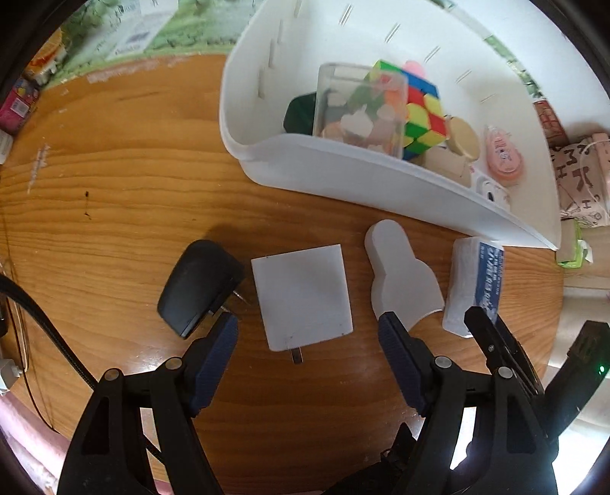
Would taping a card over the right half of the image leave the black plug adapter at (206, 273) mostly uncovered?
yes
Which direction, left or right in the image, do you nudge the black plug adapter to move it nearer the white charger block at (301, 288)?
right
